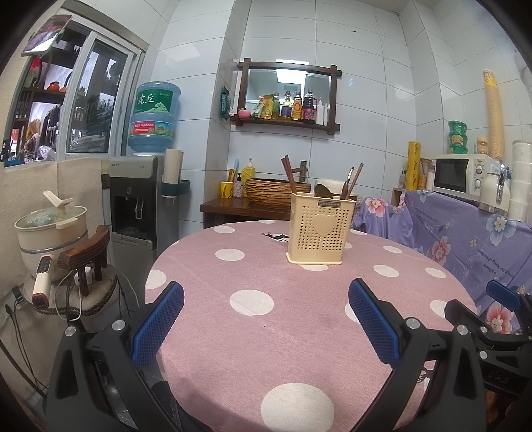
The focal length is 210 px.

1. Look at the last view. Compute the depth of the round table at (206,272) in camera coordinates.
about 37.6 cm
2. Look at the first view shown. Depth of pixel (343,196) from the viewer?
about 46.8 cm
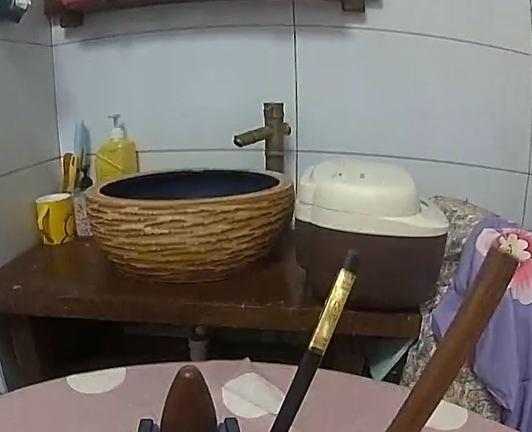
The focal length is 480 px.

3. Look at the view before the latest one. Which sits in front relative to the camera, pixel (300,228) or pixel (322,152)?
pixel (300,228)
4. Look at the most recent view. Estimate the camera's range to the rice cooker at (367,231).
about 62.3 cm
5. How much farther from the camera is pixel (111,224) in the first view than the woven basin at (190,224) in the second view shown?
18.3 cm
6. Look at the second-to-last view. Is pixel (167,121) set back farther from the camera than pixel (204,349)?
yes
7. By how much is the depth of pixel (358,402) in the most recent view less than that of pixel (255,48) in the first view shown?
72.9 cm
